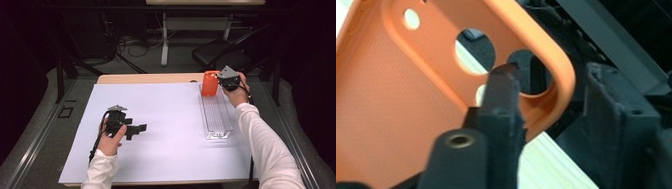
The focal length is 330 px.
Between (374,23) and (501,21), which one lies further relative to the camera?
(374,23)

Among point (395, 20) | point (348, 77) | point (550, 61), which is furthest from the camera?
point (348, 77)

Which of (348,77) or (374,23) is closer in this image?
(374,23)

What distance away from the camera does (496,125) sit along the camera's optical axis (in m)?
0.073

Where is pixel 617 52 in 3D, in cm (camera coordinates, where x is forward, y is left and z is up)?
(151.2, -54.6, 20.1)

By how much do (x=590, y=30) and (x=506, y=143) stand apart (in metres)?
1.546

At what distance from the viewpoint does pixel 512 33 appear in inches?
3.45

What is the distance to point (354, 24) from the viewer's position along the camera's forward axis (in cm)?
10.6

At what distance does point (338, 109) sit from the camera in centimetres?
14.8

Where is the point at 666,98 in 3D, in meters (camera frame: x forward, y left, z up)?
(0.476, -0.247, -0.007)

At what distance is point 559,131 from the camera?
646 millimetres

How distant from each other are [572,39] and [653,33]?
474 millimetres

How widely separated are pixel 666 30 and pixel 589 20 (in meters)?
0.448

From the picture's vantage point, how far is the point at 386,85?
0.420 ft

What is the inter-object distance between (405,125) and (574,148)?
0.581 metres

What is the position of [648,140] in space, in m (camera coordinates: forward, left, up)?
(0.072, -0.033, -0.010)

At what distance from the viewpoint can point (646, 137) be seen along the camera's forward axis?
0.072 meters

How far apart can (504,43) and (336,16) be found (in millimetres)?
211

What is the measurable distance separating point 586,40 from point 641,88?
21.01 inches

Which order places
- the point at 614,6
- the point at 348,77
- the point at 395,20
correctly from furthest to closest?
the point at 614,6 > the point at 348,77 > the point at 395,20

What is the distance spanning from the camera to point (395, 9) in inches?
4.08

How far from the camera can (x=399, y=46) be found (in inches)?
4.34
